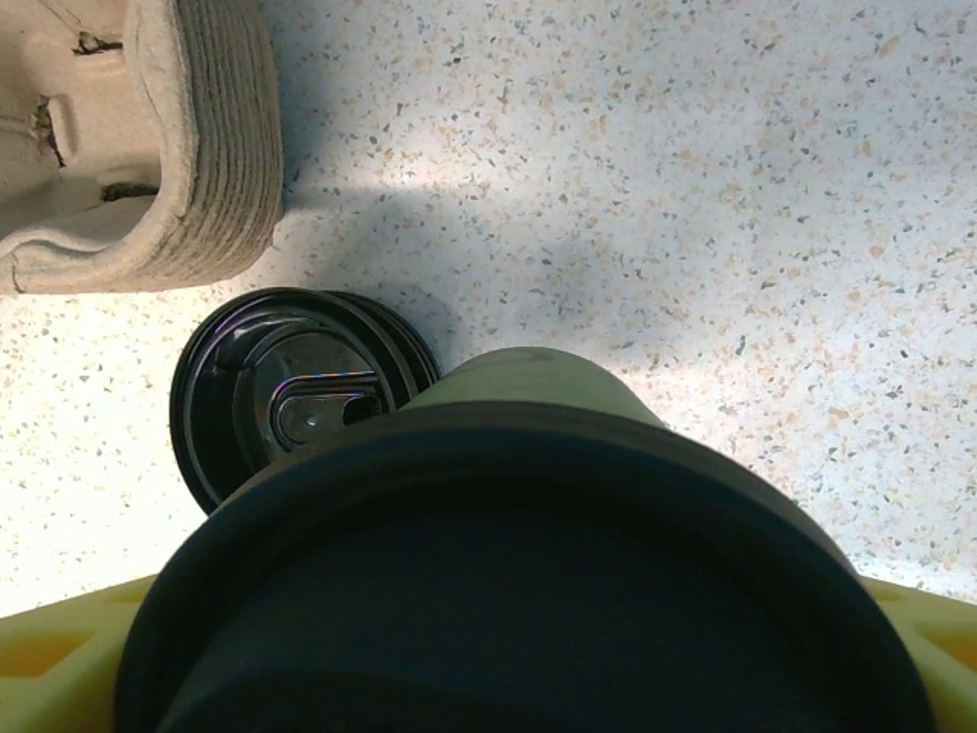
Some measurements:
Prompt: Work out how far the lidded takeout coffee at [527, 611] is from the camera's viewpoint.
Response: 2.1 inches

